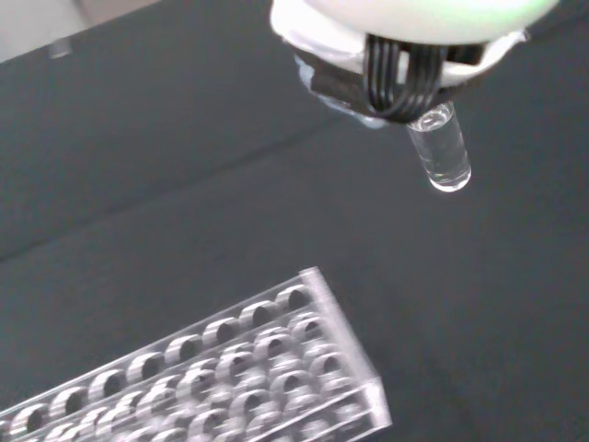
How far is the rack located at column 276, row 368 located from the surface at column 418, row 262? 0.130 meters
Work out how far the surface at column 132, row 62 is from the camera's viewpoint. 0.648 meters
checking depth order, the surface at column 158, row 155 or the rack located at column 276, row 368 nearer the camera? The rack located at column 276, row 368
Can you tell how far the surface at column 32, row 246 is from the camera? 0.496 meters
